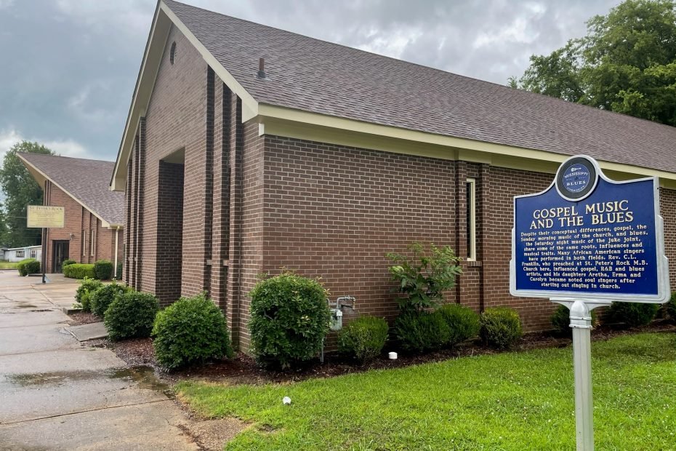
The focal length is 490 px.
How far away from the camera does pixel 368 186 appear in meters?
8.80

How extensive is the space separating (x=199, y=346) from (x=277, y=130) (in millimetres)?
3597

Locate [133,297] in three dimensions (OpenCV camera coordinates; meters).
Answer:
(-4.27, 1.49, 10.12)

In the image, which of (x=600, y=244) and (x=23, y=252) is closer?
(x=600, y=244)

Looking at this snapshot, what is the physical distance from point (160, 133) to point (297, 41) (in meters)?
4.38

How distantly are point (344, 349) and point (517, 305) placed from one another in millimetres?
4834

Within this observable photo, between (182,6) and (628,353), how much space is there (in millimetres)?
12109

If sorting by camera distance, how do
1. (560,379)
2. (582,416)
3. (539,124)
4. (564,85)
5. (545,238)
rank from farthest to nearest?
(564,85) > (539,124) > (560,379) > (545,238) > (582,416)

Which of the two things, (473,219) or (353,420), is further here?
(473,219)

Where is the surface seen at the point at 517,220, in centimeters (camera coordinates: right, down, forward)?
(164, -5, 443)

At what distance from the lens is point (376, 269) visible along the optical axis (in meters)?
8.81

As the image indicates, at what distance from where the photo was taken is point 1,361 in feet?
27.3

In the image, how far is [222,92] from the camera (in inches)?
376

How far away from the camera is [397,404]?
546cm

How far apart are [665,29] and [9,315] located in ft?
118

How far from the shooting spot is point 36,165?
121 feet

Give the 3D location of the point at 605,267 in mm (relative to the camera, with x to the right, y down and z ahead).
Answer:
(1997, 312, 3631)

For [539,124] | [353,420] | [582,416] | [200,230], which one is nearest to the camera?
[582,416]

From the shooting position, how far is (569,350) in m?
8.66

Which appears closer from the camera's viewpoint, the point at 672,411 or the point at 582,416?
the point at 582,416

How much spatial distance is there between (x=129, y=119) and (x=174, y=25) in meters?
3.88

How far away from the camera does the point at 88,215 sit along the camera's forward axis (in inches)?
1340

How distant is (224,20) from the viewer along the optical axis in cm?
1232
